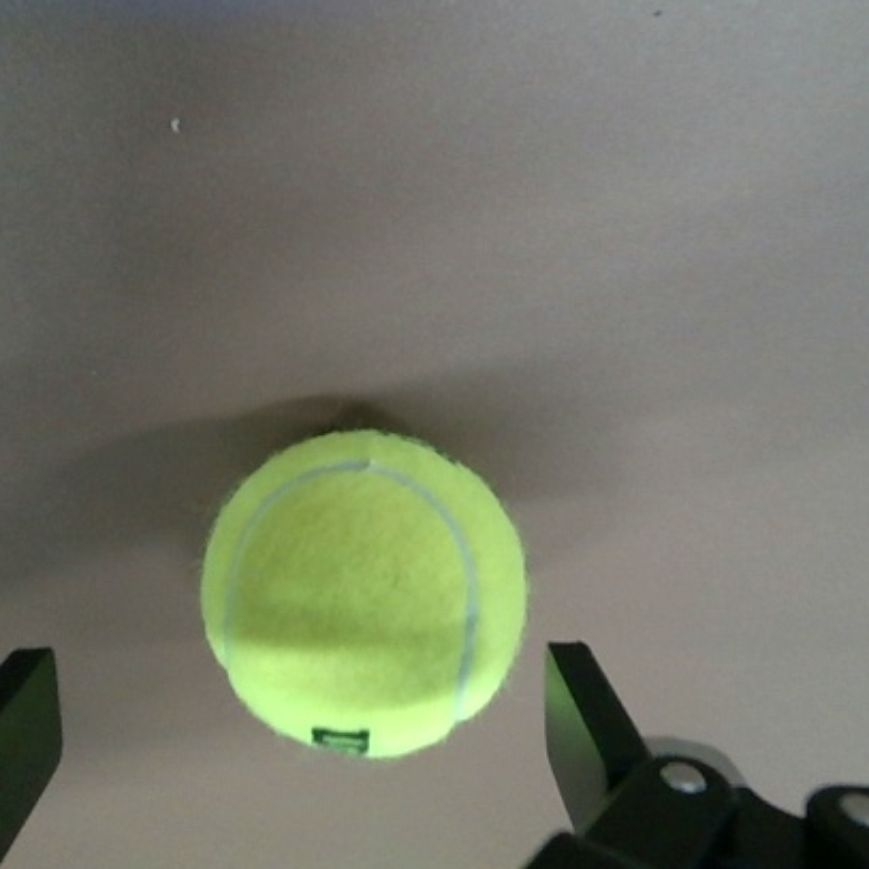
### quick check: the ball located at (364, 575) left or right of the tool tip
right

